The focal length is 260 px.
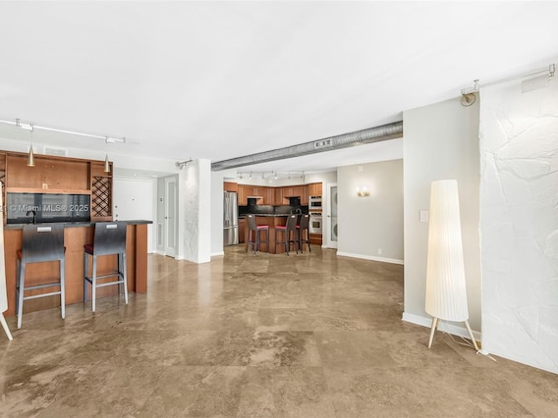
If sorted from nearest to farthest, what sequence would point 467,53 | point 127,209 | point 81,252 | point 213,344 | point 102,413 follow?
1. point 102,413
2. point 467,53
3. point 213,344
4. point 81,252
5. point 127,209

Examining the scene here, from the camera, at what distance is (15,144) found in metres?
4.61

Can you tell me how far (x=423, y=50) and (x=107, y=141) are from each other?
14.7 ft

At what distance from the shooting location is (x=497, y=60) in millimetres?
2120

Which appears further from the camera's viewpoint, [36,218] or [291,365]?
[36,218]

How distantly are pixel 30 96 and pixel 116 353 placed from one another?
281 centimetres

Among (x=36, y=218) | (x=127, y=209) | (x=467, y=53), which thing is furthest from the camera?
(x=127, y=209)

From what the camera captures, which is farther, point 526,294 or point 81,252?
point 81,252

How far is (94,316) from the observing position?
3167 millimetres

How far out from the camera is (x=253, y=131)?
13.3 ft

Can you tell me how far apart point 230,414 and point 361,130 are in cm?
375

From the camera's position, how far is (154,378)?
6.53ft

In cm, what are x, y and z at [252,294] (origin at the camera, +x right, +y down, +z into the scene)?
(-40, 132, 396)

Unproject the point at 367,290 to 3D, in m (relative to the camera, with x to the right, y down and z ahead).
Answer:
(1.43, 1.32, 4.18)

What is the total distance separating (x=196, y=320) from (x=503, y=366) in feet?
9.82

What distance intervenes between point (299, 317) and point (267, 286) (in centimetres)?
134

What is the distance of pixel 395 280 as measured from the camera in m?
4.80

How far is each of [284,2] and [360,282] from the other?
428cm

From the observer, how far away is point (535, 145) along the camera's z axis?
2.24m

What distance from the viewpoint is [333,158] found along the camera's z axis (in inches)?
247

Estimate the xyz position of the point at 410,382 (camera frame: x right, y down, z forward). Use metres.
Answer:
(1.00, 1.33, 1.98)

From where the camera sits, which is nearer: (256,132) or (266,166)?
(256,132)

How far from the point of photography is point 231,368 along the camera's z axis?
2122 millimetres
